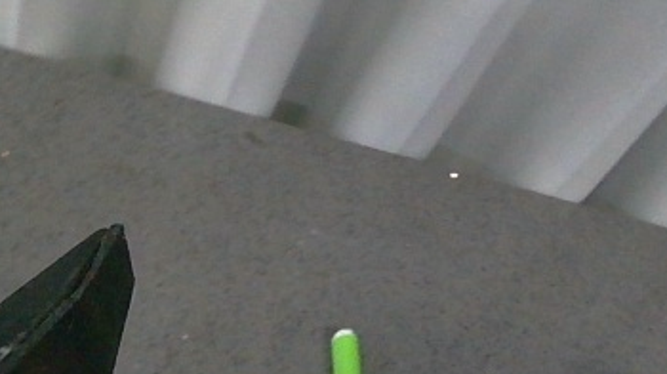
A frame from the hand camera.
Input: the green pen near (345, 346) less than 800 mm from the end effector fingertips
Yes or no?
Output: yes
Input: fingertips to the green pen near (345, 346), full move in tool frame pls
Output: 17 mm to the left, 279 mm down and 237 mm forward
